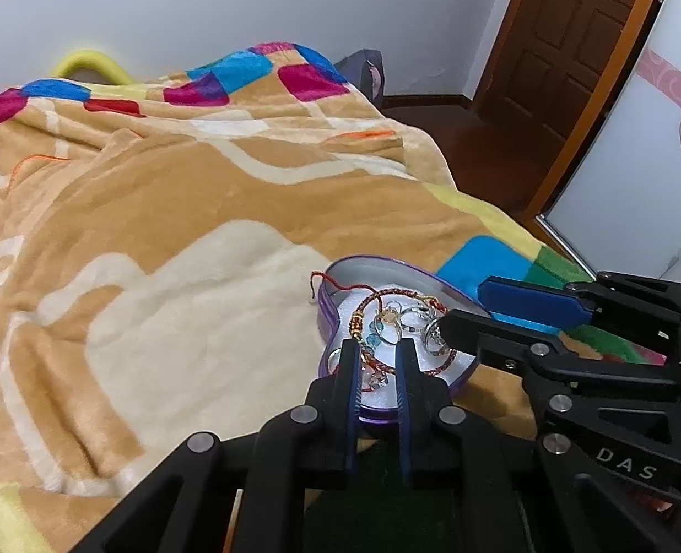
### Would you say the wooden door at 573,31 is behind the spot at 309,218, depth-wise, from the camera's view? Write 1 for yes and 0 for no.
1

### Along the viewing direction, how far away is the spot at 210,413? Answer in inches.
Around 6.2 in.

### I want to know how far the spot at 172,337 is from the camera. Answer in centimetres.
18.2 cm.

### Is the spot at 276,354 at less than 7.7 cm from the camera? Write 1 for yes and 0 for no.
0

